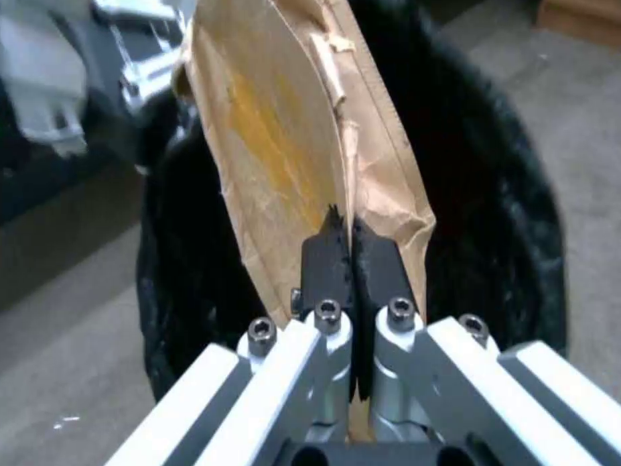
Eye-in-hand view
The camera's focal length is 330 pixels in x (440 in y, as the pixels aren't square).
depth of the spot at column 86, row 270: 72.7 cm
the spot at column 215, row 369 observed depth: 7.7 cm
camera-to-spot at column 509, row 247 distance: 18.7 cm
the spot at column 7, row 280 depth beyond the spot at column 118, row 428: 23.8 cm
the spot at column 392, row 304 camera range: 9.5 cm
